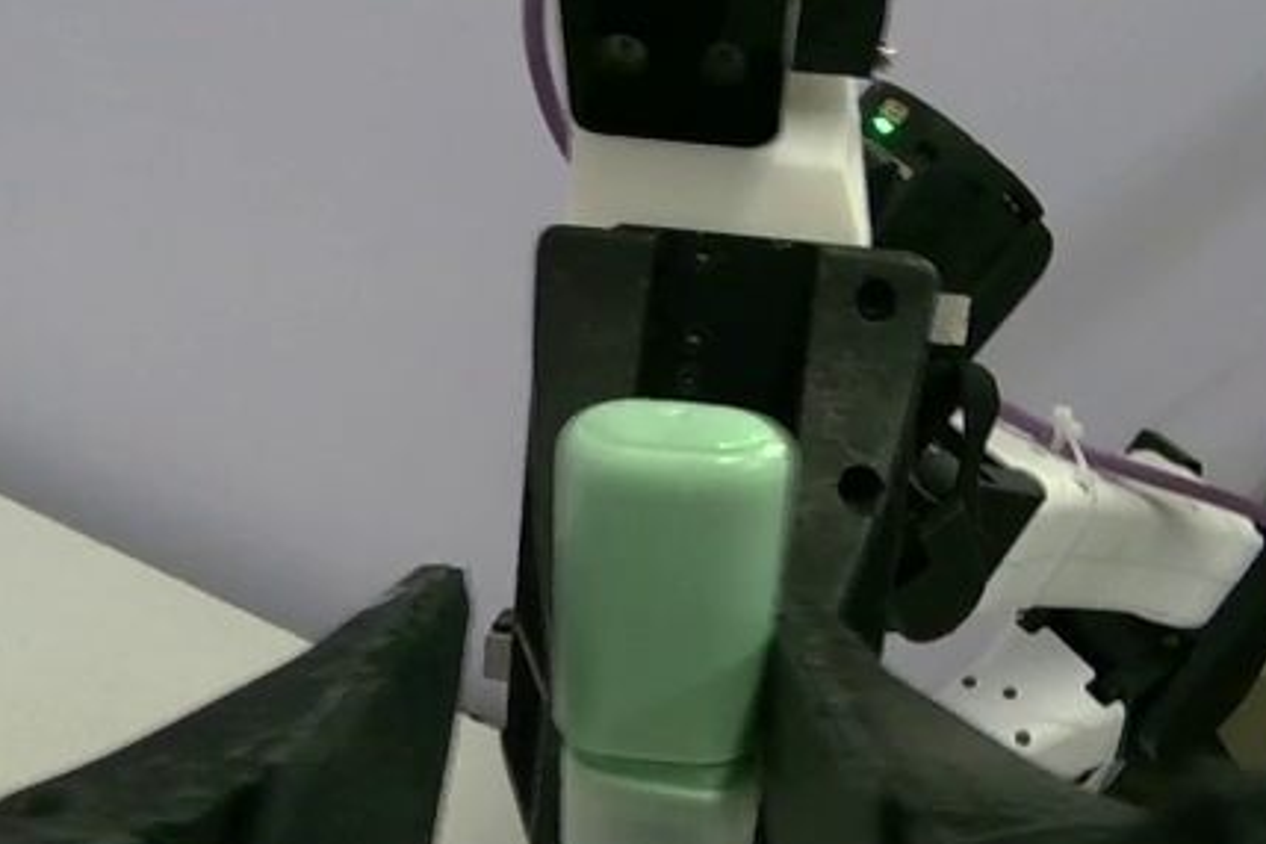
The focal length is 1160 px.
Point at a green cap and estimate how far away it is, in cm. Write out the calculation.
Position in the image: (671, 509)
Edges: (553, 575), (780, 592)
Span in the image = sqrt((780 - 553)**2 + (592 - 575)**2) = 228 px
Physical span ~ 2.5 cm
Distance = focal length * physical span / span in the image = 1160 * 2.5 / 228 = 12.7 cm
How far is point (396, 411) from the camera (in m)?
0.740
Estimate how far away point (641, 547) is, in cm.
12.1
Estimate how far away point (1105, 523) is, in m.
0.413
